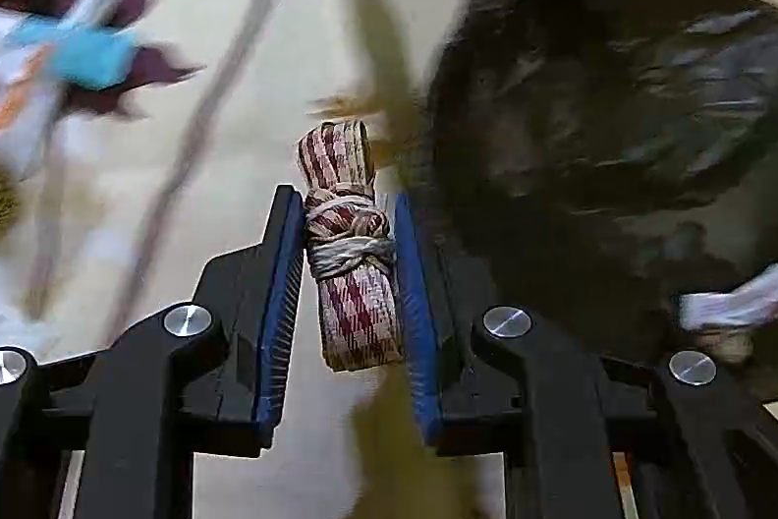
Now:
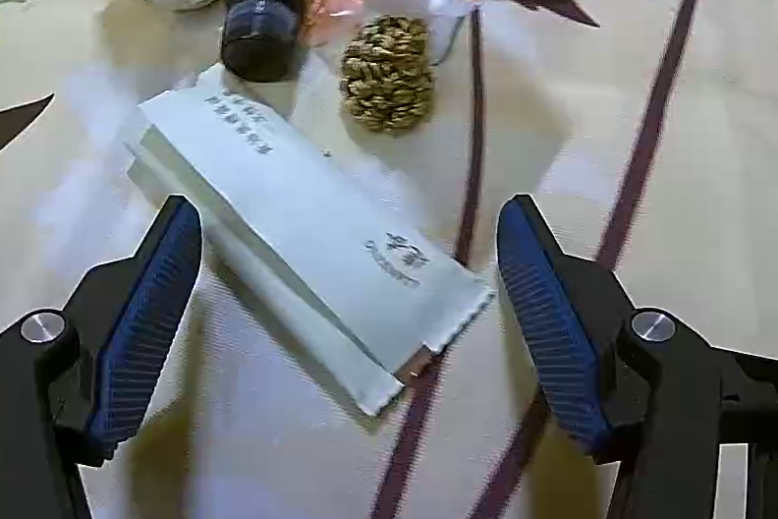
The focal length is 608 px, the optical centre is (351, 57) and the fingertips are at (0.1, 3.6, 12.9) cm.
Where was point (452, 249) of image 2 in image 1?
[25, 312]
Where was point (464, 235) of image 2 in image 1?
[32, 302]
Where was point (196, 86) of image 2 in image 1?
out of view
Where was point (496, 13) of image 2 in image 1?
[74, 125]
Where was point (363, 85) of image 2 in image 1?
out of view
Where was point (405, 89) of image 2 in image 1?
out of view
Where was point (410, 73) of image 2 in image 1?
out of view
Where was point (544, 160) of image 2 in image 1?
[84, 239]
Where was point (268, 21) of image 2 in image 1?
out of view
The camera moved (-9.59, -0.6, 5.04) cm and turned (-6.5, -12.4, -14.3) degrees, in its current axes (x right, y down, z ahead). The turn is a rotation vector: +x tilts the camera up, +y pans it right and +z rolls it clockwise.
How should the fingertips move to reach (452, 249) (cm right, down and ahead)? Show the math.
Match in image 1: (25, 312)
Lens distortion: too large to triangulate
Depth by eye: about 12.5 cm
Right of the camera: about 2.2 cm
Down from the camera: about 4.1 cm
Offset = (right, down, depth) - fingertips = (2.2, 4.1, 12.5) - (0.1, 3.6, 12.9) = (2.1, 0.5, -0.4) cm
If I closed now, would that point be between the fingertips? maybe
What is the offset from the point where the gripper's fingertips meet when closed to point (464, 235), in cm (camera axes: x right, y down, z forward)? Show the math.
Match in image 1: (32, 302)
Lens distortion: too large to triangulate
Depth by eye: about 12.6 cm
Right of the camera = (x - centre x) * depth / focal length = (464 - 351) * 12.6 / 608 = 2.3 cm
Down from the camera = (y - centre y) * depth / focal length = (235 - 57) * 12.6 / 608 = 3.7 cm
Offset = (right, down, depth) - fingertips = (2.3, 3.7, 12.6) - (0.1, 3.6, 12.9) = (2.2, 0.1, -0.3) cm
If I closed now, would that point be between the fingertips? maybe
